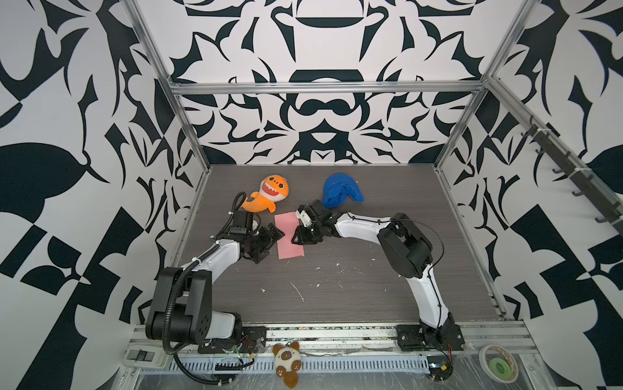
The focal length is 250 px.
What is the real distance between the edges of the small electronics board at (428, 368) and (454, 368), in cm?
7.0
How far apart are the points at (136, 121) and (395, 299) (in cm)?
103.8
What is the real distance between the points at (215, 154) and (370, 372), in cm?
109.3
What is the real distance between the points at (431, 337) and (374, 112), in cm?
84.1
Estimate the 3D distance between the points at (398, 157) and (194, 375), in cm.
118.4
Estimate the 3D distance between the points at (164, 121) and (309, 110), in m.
0.580
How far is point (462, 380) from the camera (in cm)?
69.5
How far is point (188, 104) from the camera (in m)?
1.020
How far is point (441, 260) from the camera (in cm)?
55.5
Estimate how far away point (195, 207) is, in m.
1.123
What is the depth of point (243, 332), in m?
0.756
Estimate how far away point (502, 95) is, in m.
0.846
